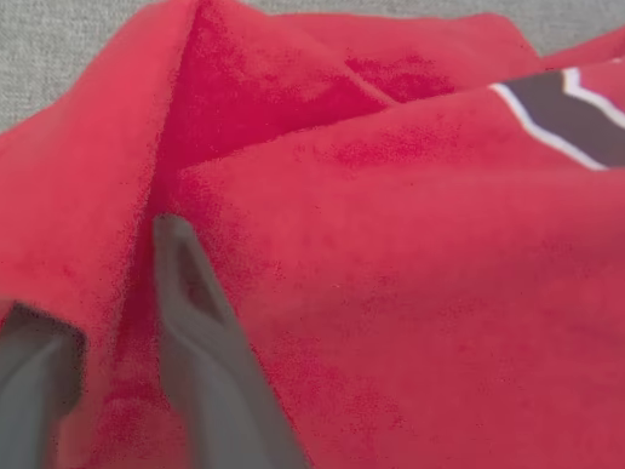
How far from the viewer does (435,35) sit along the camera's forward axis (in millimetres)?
158

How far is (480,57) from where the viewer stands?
0.16 m

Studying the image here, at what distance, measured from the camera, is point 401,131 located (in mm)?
127

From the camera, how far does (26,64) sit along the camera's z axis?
0.14 meters

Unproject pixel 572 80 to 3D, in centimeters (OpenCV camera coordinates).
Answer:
(5.3, -3.3, 14.1)

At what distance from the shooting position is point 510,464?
0.14m

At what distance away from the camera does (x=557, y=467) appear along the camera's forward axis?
138 millimetres

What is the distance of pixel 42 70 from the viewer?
0.445 ft

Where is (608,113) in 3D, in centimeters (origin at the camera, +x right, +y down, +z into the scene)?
(6.0, -2.6, 14.2)

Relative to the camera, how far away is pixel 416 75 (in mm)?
149

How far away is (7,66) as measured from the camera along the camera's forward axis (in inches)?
5.22
